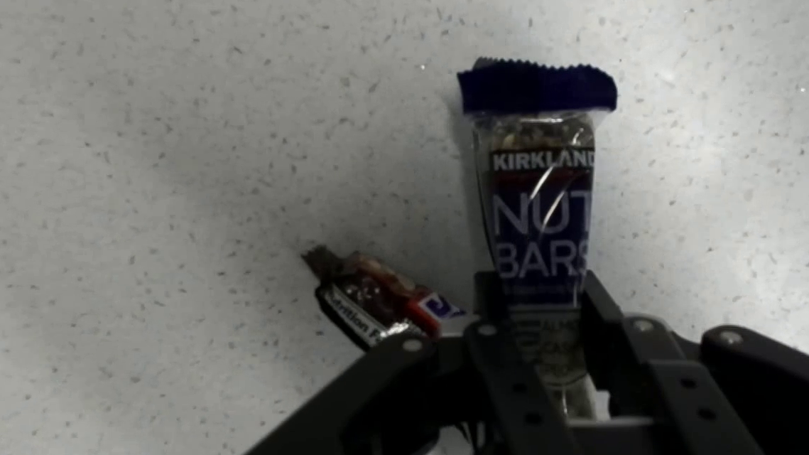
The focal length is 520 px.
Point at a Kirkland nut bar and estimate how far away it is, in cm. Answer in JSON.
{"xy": [378, 304], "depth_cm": 16.8}
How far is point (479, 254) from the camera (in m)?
0.191
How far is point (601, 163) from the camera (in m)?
0.180
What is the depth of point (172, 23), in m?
0.182
